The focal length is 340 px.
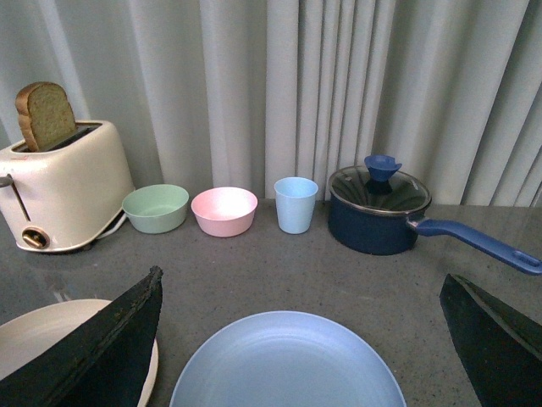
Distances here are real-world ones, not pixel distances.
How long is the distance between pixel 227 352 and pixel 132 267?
22.9 centimetres

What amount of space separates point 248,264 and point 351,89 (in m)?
0.344

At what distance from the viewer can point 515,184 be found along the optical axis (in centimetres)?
66.9

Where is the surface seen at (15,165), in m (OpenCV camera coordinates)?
(-0.349, -0.057, 0.456)

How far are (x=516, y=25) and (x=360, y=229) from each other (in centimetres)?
39.5

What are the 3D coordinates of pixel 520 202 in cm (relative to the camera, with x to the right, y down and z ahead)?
(51.7, -1.1, 69.3)

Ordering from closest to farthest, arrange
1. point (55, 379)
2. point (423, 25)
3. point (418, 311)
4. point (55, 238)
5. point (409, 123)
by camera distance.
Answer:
point (55, 379) → point (418, 311) → point (55, 238) → point (423, 25) → point (409, 123)

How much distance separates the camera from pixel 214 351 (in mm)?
368

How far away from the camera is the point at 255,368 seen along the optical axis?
1.211ft

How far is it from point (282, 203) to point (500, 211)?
1.489 feet

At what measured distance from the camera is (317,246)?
1.862 feet

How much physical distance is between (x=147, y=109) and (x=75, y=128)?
0.129m

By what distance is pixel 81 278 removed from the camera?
0.496 meters

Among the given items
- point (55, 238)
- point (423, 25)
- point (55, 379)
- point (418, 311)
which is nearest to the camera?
point (55, 379)

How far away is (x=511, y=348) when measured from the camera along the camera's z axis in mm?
75

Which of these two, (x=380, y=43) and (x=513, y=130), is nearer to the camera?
(x=380, y=43)

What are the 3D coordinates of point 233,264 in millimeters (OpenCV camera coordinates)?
(-59, 88, 527)

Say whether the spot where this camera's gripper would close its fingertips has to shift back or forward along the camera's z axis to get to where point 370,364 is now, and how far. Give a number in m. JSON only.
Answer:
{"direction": "forward", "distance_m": 0.259}

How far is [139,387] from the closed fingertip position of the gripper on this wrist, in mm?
50

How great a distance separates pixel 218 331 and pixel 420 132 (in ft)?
1.641

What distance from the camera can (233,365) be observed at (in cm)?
36.8

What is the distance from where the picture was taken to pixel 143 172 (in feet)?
2.364

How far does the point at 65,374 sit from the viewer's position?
61 mm

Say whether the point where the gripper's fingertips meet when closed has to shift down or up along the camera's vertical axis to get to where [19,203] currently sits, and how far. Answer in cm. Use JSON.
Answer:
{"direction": "up", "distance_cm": 2.8}

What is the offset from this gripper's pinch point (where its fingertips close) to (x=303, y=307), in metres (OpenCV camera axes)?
(0.035, 0.111, 0.352)

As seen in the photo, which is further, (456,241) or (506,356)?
(456,241)

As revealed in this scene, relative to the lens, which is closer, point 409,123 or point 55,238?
point 55,238
